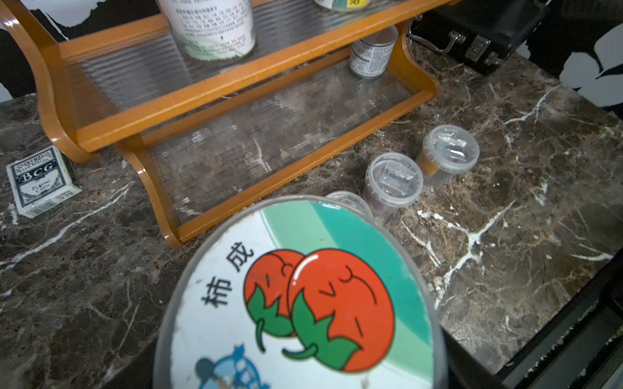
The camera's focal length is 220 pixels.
The surface at x=350, y=159 closer than 20 cm to the lens? Return a boolean.
Answer:
false
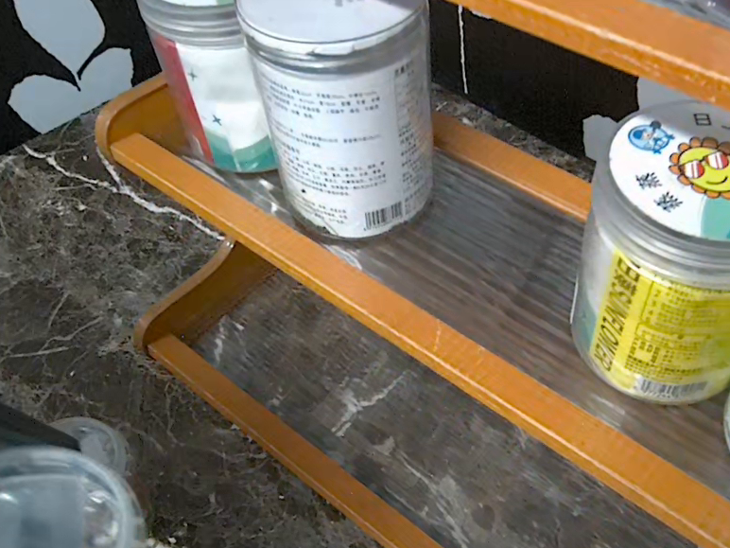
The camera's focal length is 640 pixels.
The surface at x=431, y=458 closer than 20 cm to the lens? Return a boolean.
Answer:
false
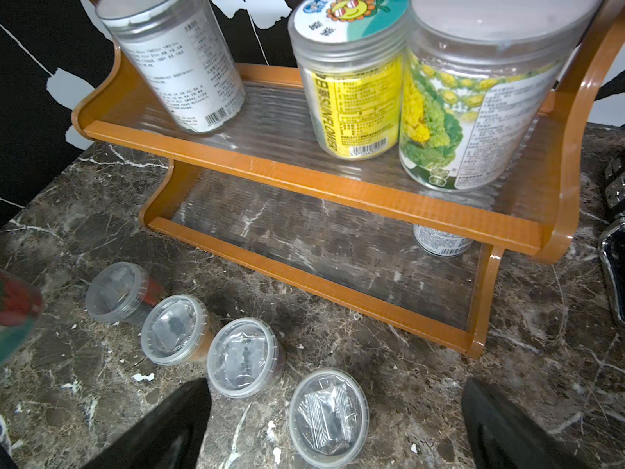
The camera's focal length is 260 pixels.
The surface at x=354, y=62 closer than 7 cm to the lens? Return a boolean.
Answer:
false
